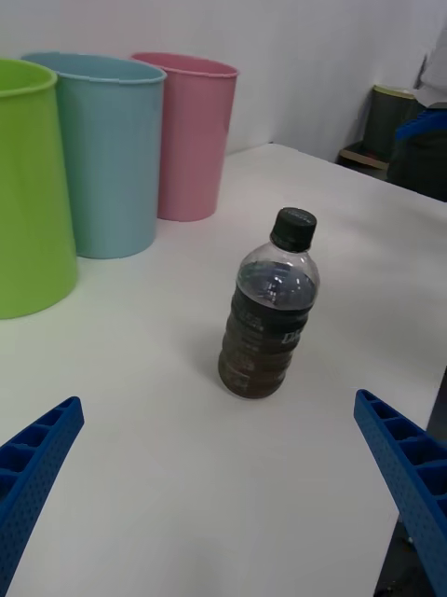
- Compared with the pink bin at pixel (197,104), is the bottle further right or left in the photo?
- Right
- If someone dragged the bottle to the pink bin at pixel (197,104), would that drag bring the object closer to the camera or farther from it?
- Farther
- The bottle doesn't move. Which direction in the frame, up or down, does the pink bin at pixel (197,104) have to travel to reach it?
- Down
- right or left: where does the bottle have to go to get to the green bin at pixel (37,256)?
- Left
